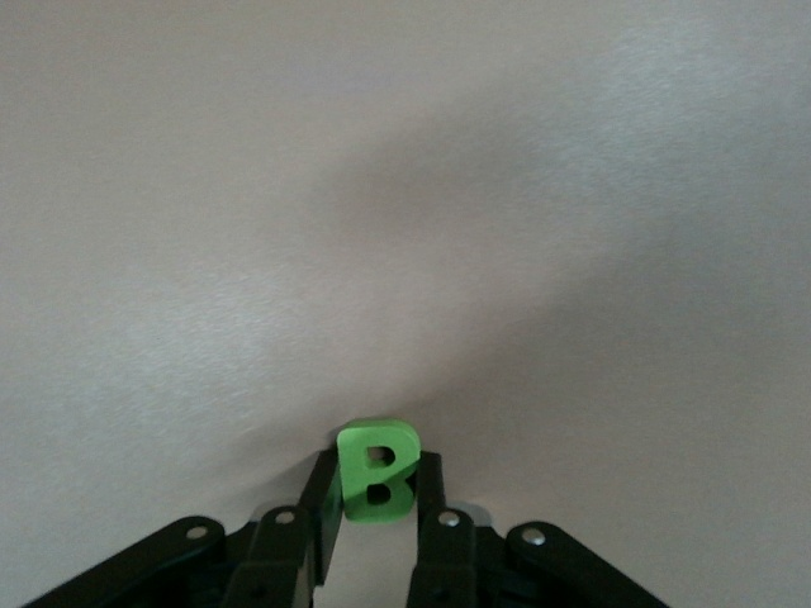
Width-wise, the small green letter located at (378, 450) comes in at 2.2 centimeters.
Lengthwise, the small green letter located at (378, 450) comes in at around 3.1 centimeters.
